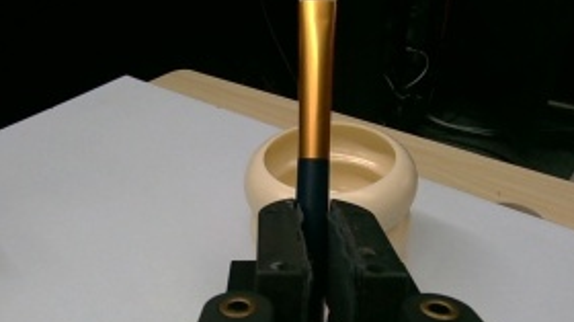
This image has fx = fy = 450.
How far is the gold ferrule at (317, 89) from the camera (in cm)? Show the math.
Physical span ≈ 2.9 cm
Edges: (317, 1), (317, 158)
Span in the image = 158 − 1 = 157 px
Depth = focal length × physical span ÷ span in the image = 450 × 2.9 ÷ 157 = 8.3 cm
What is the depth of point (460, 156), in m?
0.462
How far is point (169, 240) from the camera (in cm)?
36.7
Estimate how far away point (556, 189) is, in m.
0.407
